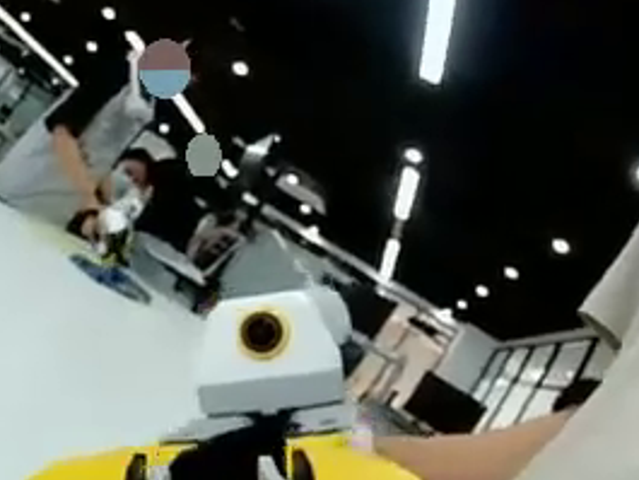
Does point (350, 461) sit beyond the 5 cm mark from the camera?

yep

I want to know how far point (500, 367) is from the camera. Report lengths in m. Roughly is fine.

6.56

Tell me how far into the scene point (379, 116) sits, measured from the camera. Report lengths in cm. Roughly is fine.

430

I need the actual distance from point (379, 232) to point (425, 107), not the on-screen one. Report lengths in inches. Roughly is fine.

90

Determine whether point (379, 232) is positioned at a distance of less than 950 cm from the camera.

yep

